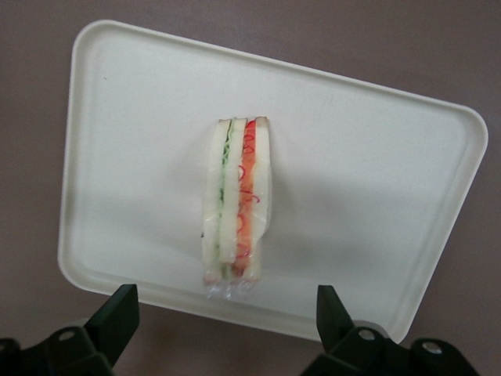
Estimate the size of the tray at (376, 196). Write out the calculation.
Physical span ≈ 38.9 cm
Edges: (65, 147), (447, 239)
Span in the image = √((447 - 65)² + (239 - 147)²) = 393 px
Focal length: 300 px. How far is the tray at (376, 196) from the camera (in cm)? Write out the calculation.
Depth = focal length · physical span / span in the image = 300 · 38.9 / 393 = 29.7 cm
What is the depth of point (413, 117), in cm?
27.7
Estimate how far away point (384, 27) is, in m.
0.260
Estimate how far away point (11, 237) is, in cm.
32.4
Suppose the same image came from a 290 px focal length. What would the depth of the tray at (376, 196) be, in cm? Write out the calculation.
Depth = focal length · physical span / span in the image = 290 · 38.9 / 393 = 28.7 cm
